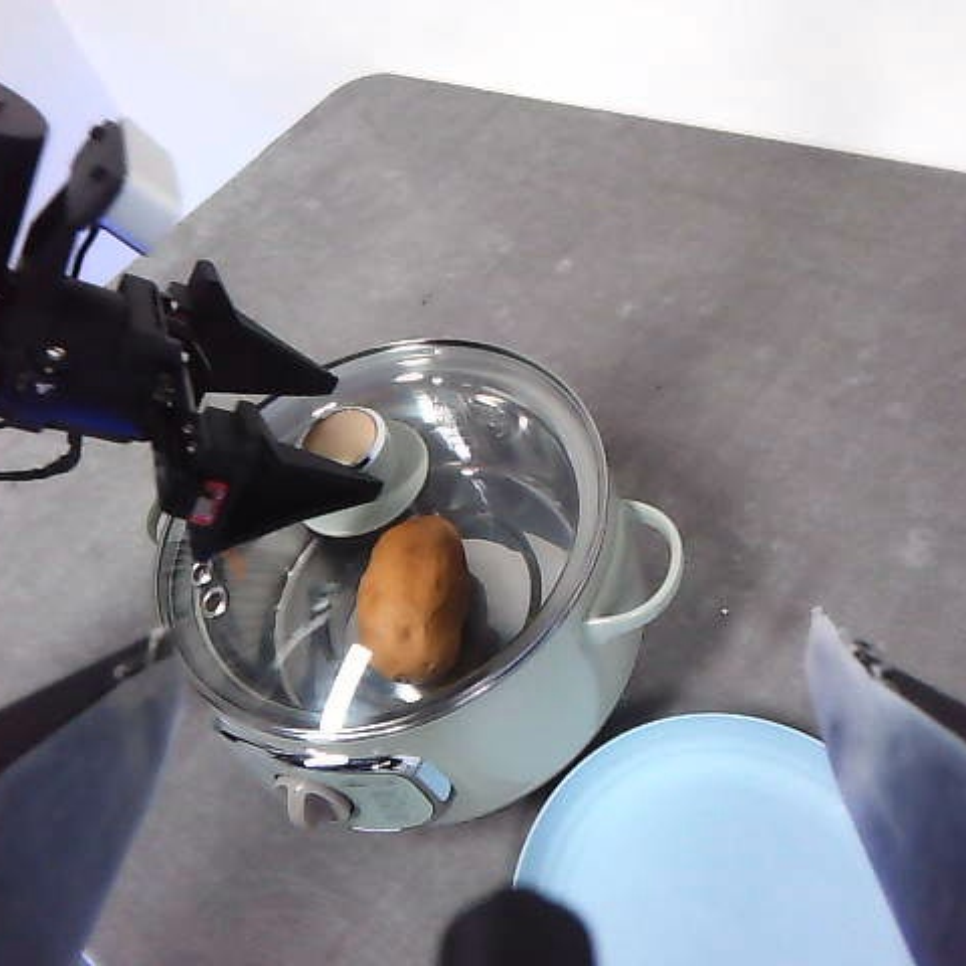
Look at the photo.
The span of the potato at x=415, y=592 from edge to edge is 60 mm.
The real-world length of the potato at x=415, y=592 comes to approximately 91 mm.
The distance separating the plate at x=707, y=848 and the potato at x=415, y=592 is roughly 194 mm.
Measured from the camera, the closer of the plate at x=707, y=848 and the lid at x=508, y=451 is the plate.
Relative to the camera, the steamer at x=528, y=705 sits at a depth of 419 mm.
